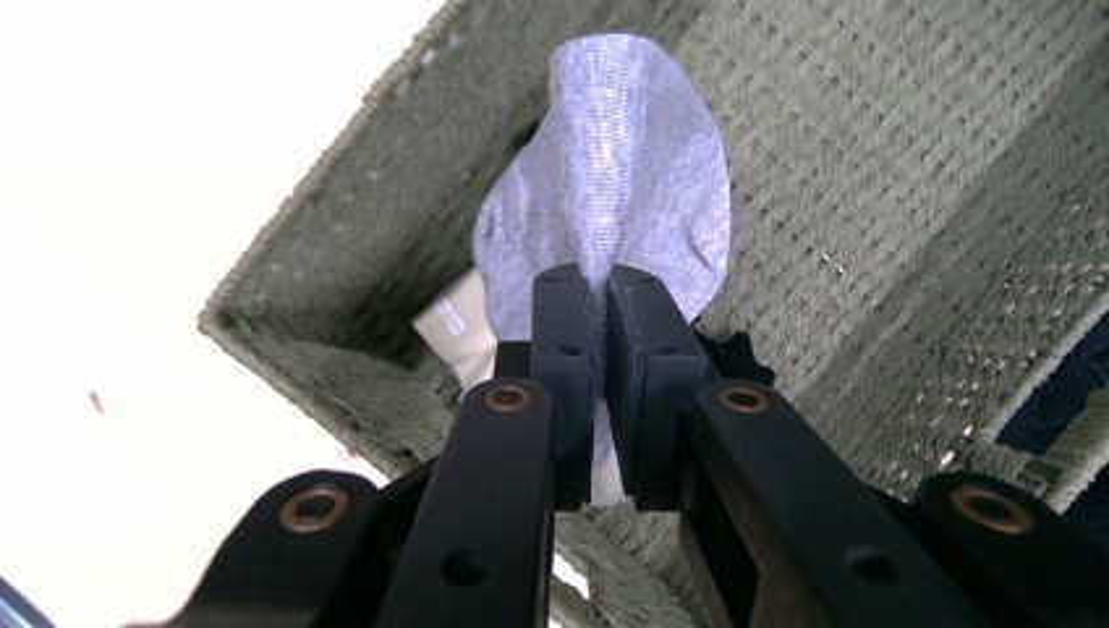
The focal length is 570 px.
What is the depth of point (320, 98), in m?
0.308
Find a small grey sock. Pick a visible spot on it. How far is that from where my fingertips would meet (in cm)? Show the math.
Where the fingertips would meet: at (605, 324), depth: about 11.2 cm
Small grey sock: at (610, 192), depth: about 11.9 cm
Forward = object depth - fingertip depth = 11.9 - 11.2 = 0.7 cm
Right of the fingertips: about 0.2 cm
Down from the fingertips: about -2.8 cm
Distance = sqrt(forward^2 + right^2 + down^2) = sqrt(0.7^2 + 0.2^2 + (-2.8)^2) = 2.9 cm
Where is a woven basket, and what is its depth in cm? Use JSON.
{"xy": [914, 116], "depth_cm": 29.1}
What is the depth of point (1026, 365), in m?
0.232
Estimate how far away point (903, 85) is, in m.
0.291
